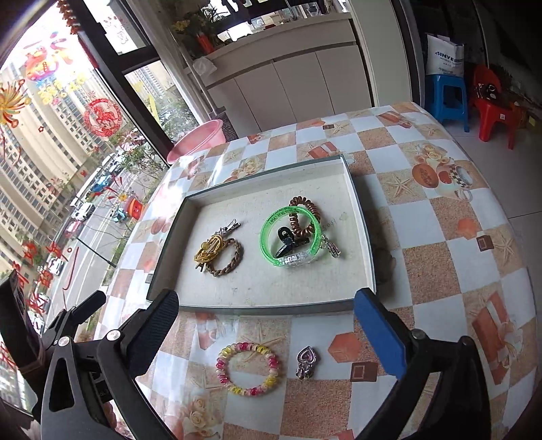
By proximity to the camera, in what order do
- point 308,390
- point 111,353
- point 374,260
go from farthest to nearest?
point 374,260, point 308,390, point 111,353

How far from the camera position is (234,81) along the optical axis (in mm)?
1151

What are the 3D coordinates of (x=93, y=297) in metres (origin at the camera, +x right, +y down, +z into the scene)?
(-0.205, 0.079, 0.176)

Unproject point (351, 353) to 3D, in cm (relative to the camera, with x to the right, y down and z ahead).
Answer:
(8.1, 11.6, 16.0)

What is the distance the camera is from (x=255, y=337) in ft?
0.68

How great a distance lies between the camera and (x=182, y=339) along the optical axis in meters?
0.24

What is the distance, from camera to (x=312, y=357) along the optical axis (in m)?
0.17

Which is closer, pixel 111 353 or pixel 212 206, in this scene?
pixel 111 353

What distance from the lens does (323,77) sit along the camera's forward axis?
1056mm

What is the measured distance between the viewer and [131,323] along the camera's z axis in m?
0.07

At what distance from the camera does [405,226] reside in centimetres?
21.0

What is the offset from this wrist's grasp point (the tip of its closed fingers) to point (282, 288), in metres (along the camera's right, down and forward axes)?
(0.018, 0.028, 0.099)

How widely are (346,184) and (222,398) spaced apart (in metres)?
0.32

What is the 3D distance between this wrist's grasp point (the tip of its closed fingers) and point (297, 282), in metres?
0.10

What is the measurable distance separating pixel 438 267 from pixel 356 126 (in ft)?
1.07

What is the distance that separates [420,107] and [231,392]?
65.3 cm

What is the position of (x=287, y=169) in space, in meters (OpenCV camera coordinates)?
(0.033, -0.095, 0.312)

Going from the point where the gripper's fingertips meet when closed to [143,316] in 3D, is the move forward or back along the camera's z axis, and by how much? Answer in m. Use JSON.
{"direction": "back", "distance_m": 0.052}

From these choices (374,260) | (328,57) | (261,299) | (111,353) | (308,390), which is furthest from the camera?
(328,57)

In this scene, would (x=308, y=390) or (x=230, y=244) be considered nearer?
(x=308, y=390)

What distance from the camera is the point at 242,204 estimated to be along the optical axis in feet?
1.13

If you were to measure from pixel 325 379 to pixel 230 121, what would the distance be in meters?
1.65

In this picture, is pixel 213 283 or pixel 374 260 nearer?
pixel 374 260

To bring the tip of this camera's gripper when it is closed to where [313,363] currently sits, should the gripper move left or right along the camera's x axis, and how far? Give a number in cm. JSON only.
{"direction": "right", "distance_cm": 4.5}

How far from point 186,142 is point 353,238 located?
1281 mm

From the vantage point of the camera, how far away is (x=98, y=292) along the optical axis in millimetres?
185

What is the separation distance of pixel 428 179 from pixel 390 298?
18.7 cm
